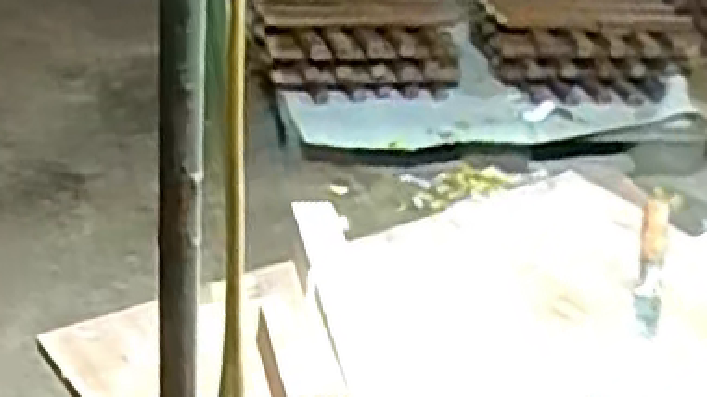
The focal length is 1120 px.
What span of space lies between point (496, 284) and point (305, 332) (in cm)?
25.5

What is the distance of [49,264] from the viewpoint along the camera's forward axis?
9.111 ft

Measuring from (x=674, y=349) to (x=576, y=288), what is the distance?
0.443ft

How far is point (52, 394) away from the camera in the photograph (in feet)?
7.43

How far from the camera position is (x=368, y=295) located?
4.051ft

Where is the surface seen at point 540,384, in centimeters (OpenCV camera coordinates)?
(18.7, 18.8, 115.8)

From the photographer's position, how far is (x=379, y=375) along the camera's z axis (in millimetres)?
1197

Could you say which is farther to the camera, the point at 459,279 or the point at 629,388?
the point at 459,279

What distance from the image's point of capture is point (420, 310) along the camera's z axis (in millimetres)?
1242

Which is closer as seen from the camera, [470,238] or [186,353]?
[186,353]

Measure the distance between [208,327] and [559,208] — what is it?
45.8 cm

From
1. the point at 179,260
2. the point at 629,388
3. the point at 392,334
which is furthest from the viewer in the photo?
the point at 392,334

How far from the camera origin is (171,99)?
0.64 m

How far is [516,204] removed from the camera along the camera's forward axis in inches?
53.87

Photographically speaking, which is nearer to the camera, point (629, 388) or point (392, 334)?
point (629, 388)

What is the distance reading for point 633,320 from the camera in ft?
3.84

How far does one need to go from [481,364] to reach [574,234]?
200 millimetres

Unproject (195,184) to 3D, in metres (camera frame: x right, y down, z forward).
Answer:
(-0.093, -0.008, 0.655)

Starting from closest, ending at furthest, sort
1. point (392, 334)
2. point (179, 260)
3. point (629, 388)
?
point (179, 260), point (629, 388), point (392, 334)

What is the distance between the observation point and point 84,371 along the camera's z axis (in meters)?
1.02

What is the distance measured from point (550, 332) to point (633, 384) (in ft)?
0.40

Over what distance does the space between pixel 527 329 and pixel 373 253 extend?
0.598 feet

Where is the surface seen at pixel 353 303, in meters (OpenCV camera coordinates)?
(-0.001, 0.114, 1.224)
